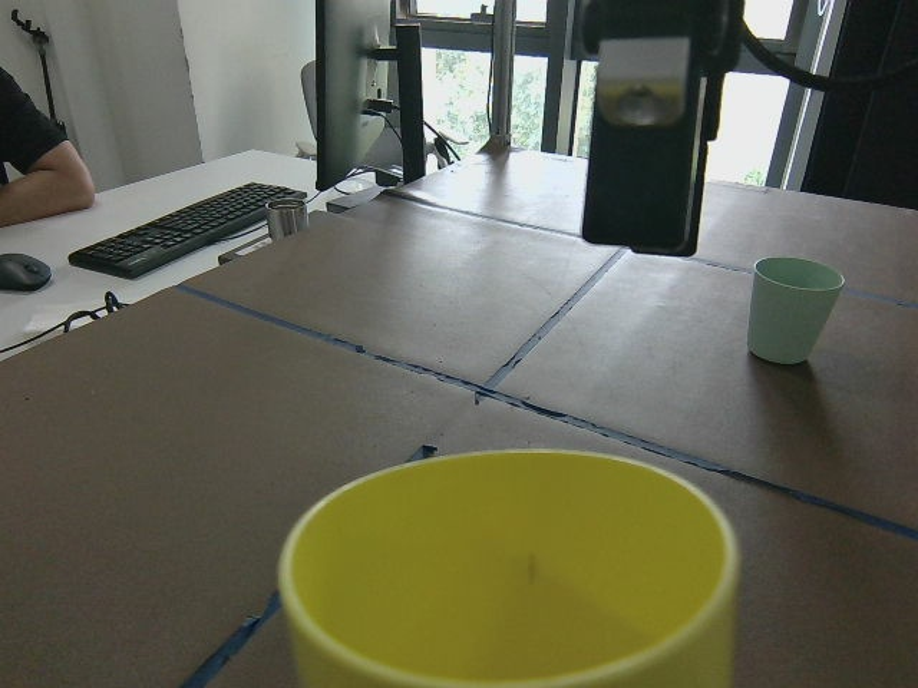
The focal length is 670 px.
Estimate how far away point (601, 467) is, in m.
0.127
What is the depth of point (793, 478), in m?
0.486
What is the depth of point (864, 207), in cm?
104.6
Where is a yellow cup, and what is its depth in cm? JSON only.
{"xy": [508, 569], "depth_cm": 13.3}
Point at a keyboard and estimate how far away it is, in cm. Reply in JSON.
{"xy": [187, 230], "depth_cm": 110.7}
